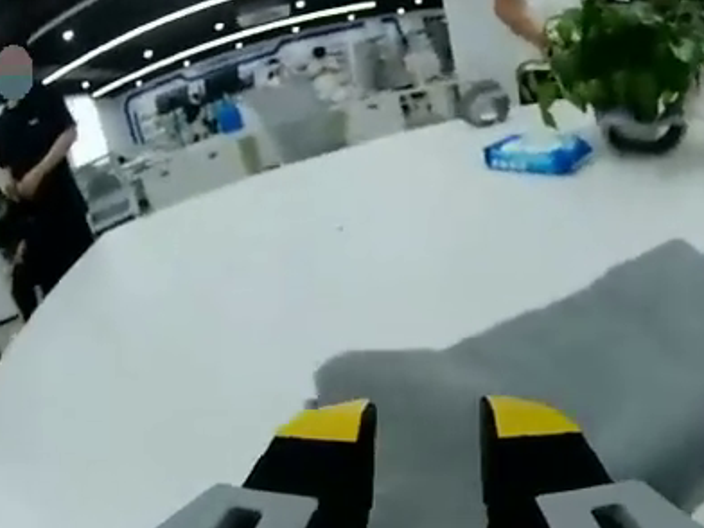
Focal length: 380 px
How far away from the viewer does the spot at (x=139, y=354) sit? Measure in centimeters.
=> Roughly 37.4cm.
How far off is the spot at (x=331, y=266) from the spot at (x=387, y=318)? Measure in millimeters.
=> They're about 133mm apart.
